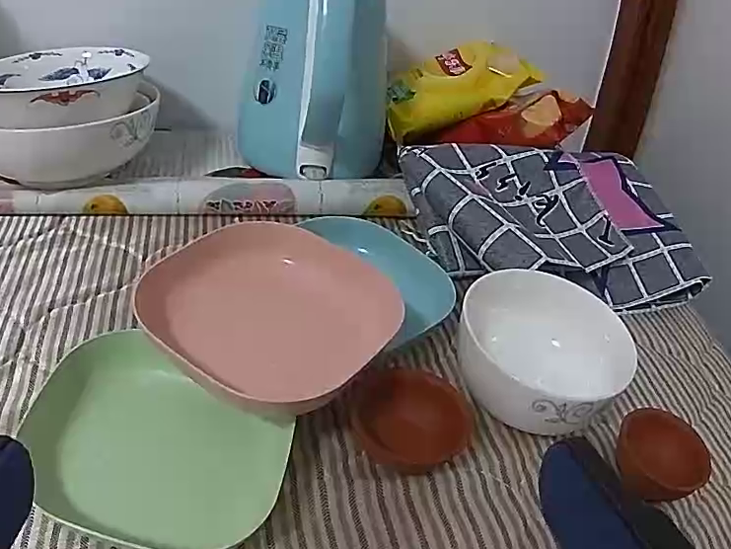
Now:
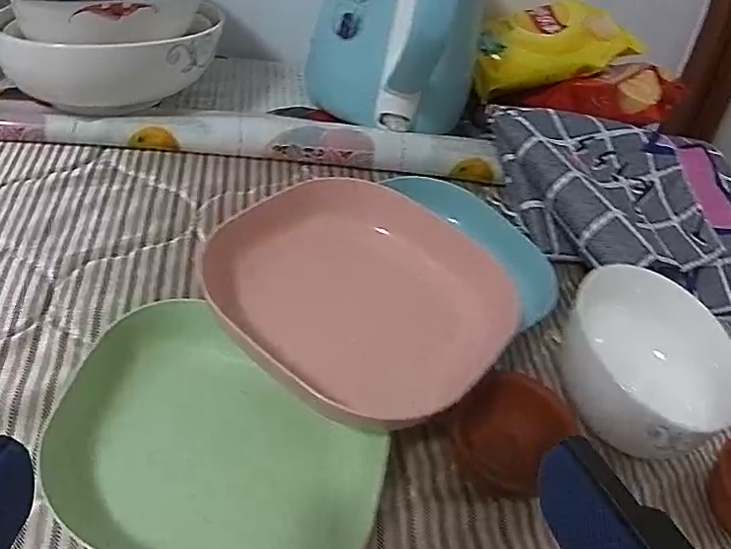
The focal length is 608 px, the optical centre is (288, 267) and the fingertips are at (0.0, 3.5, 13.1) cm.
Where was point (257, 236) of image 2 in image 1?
[184, 274]
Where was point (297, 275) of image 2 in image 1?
[218, 303]
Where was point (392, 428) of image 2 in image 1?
[294, 413]
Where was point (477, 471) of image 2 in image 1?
[383, 454]
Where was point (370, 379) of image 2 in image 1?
[274, 377]
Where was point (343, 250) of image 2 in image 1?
[257, 280]
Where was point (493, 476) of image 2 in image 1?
[397, 457]
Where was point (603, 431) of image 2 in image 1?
[497, 412]
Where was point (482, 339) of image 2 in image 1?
[374, 340]
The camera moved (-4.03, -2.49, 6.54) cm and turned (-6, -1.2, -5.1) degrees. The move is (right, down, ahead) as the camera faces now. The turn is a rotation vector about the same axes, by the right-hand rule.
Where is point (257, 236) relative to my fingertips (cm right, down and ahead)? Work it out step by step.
Same point in image 1: (184, 274)
Lens distortion: small
With the camera's turn undone = (184, 274) rotated by (6, 1.2, 5.1) degrees = (199, 202)
Parallax in x = 199 - 257 = -58 px
Pixels from centre = 199 - 288 = -89 px
Depth = (focal length * move right - pixels from centre * move ahead) / parallax = (608 * (-4.03) - (-89) * 6.54) / (-58) = (-2450.24 - (-582.06)) / (-58) = -1868.18 / (-58) = 32.2 cm
Right of the camera = (x - centre x) * depth / focal length = (257 - 288) * 32.2 / 608 = -1.6 cm
Down from the camera = (y - centre y) * depth / focal length = (236 - 267) * 32.2 / 608 = -1.6 cm
From the fingertips = (right, down, depth) - fingertips = (-1.6, -1.6, 32.2) - (0.0, 3.5, 13.1) = (-1.6, -5.1, 19.1) cm
Between the fingers? no
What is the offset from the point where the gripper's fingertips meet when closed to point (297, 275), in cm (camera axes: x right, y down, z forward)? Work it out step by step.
Same point in image 1: (218, 303)
Lens distortion: small
With the camera's turn undone = (218, 303) rotated by (6, 1.2, 5.1) degrees = (231, 234)
Parallax in x = 231 - 297 = -66 px
Pixels from centre = 231 - 288 = -57 px
Depth = (focal length * move right - pixels from centre * move ahead) / parallax = (608 * (-4.03) - (-57) * 6.54) / (-66) = (-2450.24 - (-372.78)) / (-66) = -2077.46 / (-66) = 31.5 cm
Right of the camera = (x - centre x) * depth / focal length = (297 - 288) * 31.5 / 608 = 0.5 cm
Down from the camera = (y - centre y) * depth / focal length = (275 - 267) * 31.5 / 608 = 0.4 cm
From the fingertips = (right, down, depth) - fingertips = (0.5, 0.4, 31.5) - (0.0, 3.5, 13.1) = (0.5, -3.1, 18.4) cm
Between the fingers? no
